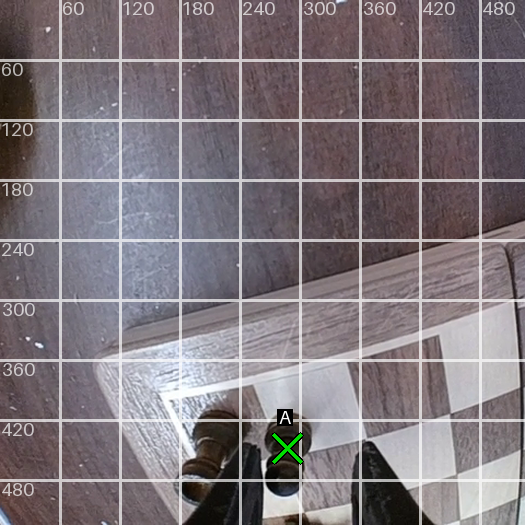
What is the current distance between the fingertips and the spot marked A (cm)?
1.0 centimeters

